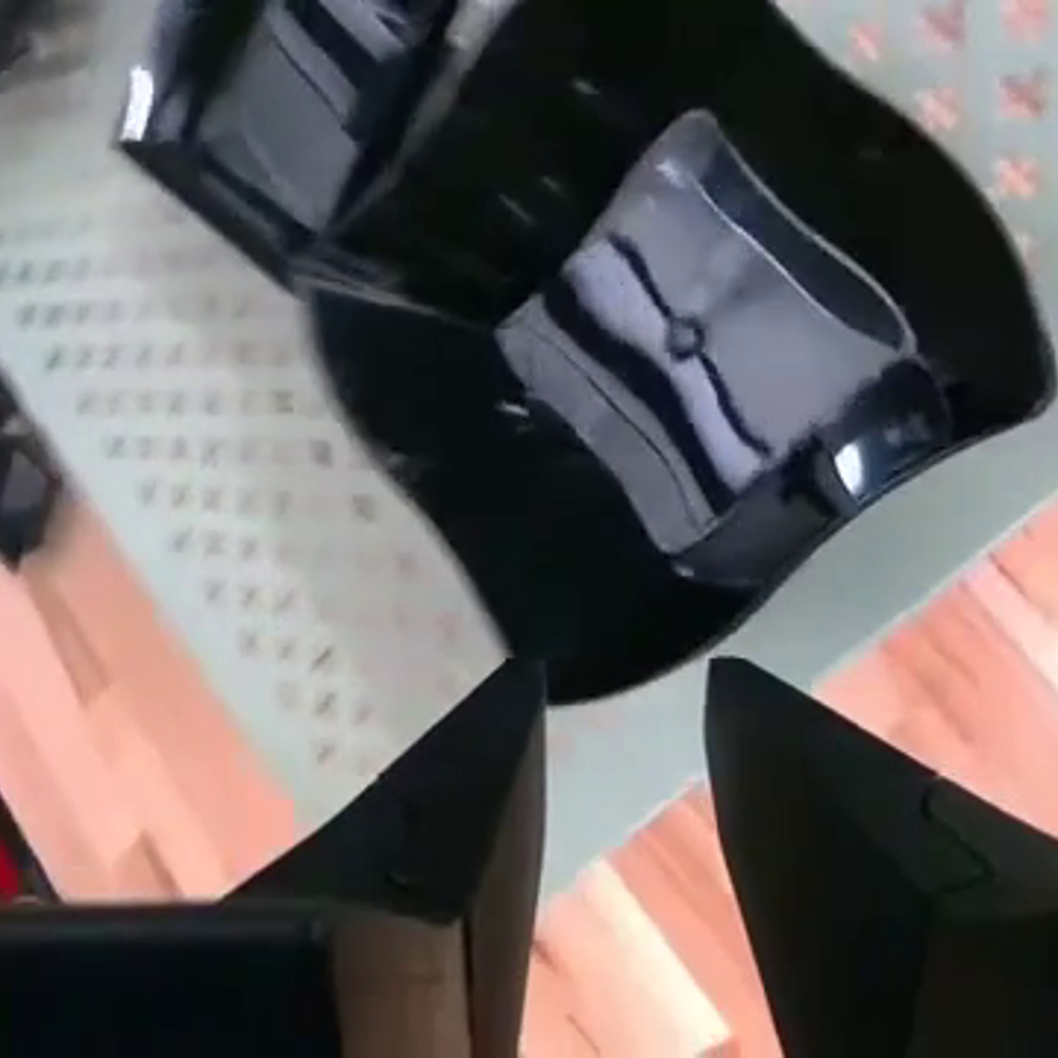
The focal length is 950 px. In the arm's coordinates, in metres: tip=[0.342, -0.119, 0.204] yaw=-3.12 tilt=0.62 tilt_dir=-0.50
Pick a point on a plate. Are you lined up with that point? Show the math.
Plate: at (677, 351)
Spot straight below the gripper: (798, 619)
Error right in the picture ≈ -0.018 m
Error up in the picture ≈ 0.044 m
Picture right, in the arm's axes = (cos(yaw), sin(yaw)) = (cos(-3.12), sin(-3.12)) = (-1.000, -0.022)
Picture up, in the arm's axes = (-sin(yaw), cos(yaw)) = (0.022, -1.000)
Move = error right · picture right + error up · picture up = -0.018 · (-1.000, -0.022) + 0.044 · (0.022, -1.000) = (0.019, -0.044) m
Goal = tip + move = (0.342, -0.119) + (0.019, -0.044) = (0.361, -0.163) m
Distance to move = √(0.019² + (-0.044)²) = 0.048 m
Lined up (within 0.02 m)? 0.048 ≥ 0.02, so no
